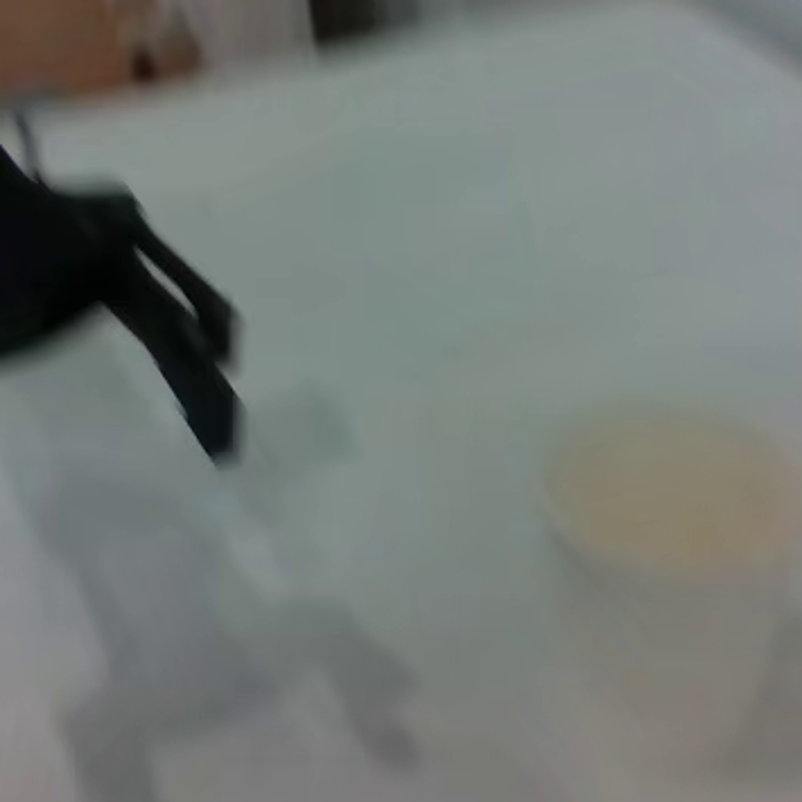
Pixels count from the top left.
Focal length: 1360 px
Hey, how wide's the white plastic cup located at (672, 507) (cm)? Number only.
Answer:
7.6
